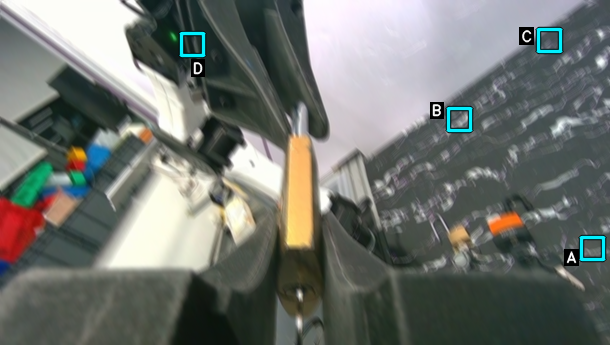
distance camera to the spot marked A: 38.0 cm
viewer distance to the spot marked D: 20.7 cm
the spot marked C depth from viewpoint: 63.4 cm
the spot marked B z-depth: 67.9 cm
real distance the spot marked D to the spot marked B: 62.9 cm
